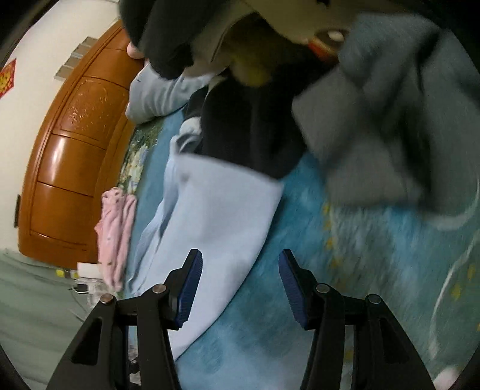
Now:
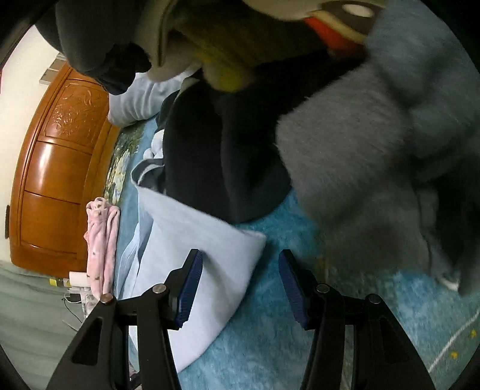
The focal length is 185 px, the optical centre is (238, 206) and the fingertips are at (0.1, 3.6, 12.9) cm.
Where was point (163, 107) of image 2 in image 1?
[192, 100]
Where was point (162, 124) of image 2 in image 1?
[192, 113]
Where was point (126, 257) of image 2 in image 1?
[147, 234]
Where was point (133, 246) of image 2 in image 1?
[155, 223]
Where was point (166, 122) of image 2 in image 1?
[203, 108]
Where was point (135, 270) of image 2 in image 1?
[154, 247]
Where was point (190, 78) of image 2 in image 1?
[219, 77]
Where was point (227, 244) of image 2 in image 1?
[254, 193]
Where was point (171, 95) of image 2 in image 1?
[199, 90]
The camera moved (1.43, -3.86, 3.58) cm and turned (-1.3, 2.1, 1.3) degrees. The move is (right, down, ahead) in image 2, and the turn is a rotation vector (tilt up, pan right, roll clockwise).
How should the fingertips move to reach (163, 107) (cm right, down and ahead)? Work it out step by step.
Match in image 1: (192, 100)
Lens distortion: too large to triangulate
Depth ~ 20.9 cm
Right of the camera ~ -10.2 cm
Down from the camera ~ -13.5 cm
Offset = (right, down, depth) - fingertips = (-10.2, -13.5, 20.9) - (0.1, 3.6, 12.9) = (-10.3, -17.1, 8.0) cm
Is that point where the fingertips would close? no
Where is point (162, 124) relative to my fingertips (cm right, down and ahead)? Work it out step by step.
Match in image 1: (192, 113)
Lens distortion: too large to triangulate
Depth ~ 20.1 cm
Right of the camera ~ -9.6 cm
Down from the camera ~ -10.2 cm
Offset = (right, down, depth) - fingertips = (-9.6, -10.2, 20.1) - (0.1, 3.6, 12.9) = (-9.7, -13.8, 7.2) cm
Is that point where the fingertips would close? no
